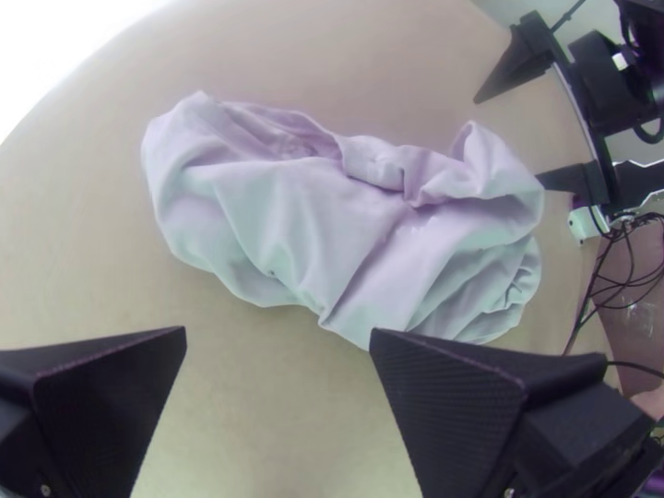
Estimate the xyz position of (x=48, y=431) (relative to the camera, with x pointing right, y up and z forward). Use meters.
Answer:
(-0.048, -0.033, 0.032)

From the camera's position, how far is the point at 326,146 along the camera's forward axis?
284mm

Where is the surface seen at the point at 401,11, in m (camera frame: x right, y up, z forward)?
(0.128, 0.369, 0.391)

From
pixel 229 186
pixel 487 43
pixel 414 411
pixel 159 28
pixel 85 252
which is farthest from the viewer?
pixel 487 43

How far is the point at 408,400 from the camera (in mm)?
86

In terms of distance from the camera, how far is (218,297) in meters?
0.265

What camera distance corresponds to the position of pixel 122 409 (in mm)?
58

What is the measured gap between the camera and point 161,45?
0.294 metres

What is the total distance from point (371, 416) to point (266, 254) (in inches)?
7.61

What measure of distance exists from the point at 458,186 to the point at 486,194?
19mm

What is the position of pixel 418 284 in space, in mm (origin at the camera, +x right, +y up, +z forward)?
(54, -21, 192)

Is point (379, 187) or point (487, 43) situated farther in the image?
point (487, 43)

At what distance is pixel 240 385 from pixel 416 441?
0.217m

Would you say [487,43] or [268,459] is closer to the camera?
[268,459]

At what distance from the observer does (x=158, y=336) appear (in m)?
0.080

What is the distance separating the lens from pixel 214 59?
30.5 centimetres

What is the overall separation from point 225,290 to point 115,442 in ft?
0.718

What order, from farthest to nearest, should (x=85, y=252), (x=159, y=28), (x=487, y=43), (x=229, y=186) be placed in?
(x=487, y=43) > (x=159, y=28) > (x=85, y=252) > (x=229, y=186)

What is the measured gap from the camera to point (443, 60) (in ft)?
1.260

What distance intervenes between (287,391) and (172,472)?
14.6cm

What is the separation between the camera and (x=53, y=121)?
0.247m

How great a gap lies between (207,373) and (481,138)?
0.951 ft
